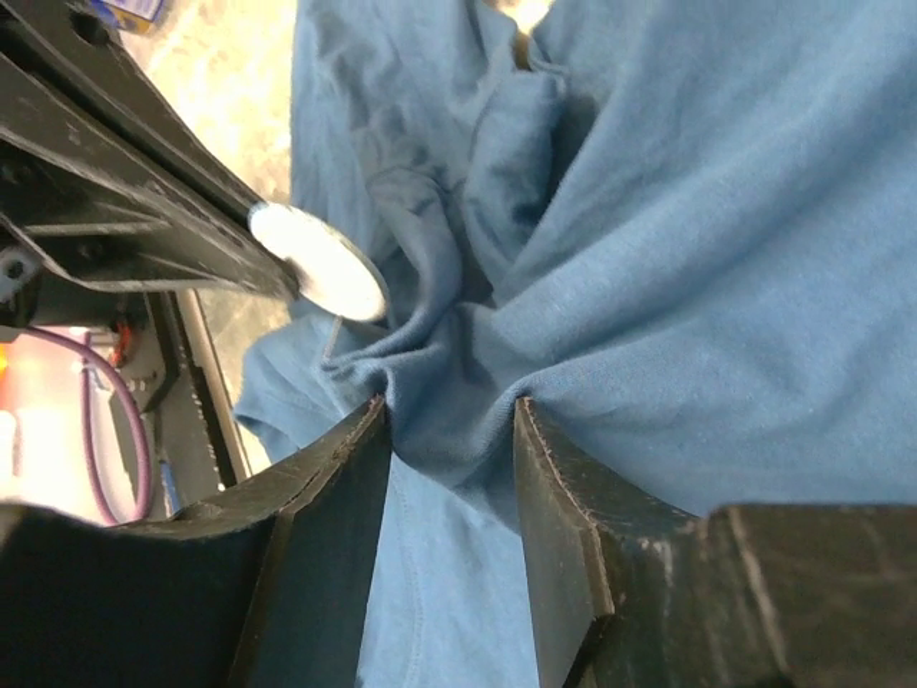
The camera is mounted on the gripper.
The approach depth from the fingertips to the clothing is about 0.033 m.
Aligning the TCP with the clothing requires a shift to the right.
